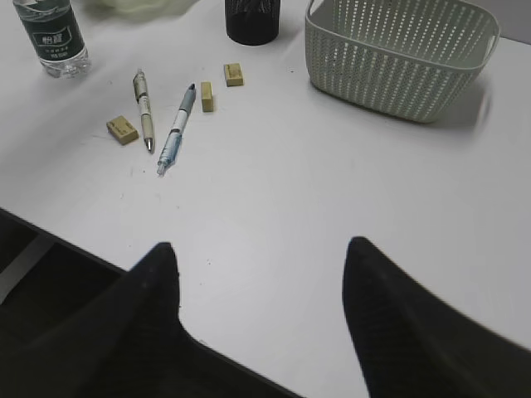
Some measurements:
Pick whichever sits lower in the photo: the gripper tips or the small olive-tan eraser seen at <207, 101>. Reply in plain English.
In the photo, the gripper tips appear lower than the small olive-tan eraser seen at <207, 101>.
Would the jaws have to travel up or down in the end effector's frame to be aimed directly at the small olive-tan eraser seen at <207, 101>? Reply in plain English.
In the gripper frame, the vertical direction toward the small olive-tan eraser seen at <207, 101> is down.
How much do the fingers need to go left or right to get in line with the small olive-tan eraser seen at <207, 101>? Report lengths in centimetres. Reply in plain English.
With respect to the gripper tips, the lateral displacement of the small olive-tan eraser seen at <207, 101> is 5.8 centimetres to the left.
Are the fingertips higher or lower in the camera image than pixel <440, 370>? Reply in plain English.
In the camera image, the fingertips appear higher than pixel <440, 370>.
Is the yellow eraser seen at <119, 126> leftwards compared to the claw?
yes
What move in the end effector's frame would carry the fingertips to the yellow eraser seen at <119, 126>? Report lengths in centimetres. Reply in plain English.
Measured from the fingertips in the end effector's frame, the yellow eraser seen at <119, 126> lies 15.4 centimetres to the left, 5.7 centimetres down and 34.5 centimetres forward.
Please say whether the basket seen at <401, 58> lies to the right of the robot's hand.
yes
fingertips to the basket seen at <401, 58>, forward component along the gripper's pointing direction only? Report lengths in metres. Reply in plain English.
The approach-axis offset between the TCP and the basket seen at <401, 58> is 0.332 metres.
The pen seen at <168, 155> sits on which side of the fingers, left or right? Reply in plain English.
In this image, the pen seen at <168, 155> sits on the gripper's left.
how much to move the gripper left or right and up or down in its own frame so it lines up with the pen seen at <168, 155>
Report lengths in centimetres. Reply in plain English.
In the gripper's own frame, pointing the fingers straight at the pen seen at <168, 155> calls for a shift of 9.6 centimetres to the left and 8.0 centimetres down.
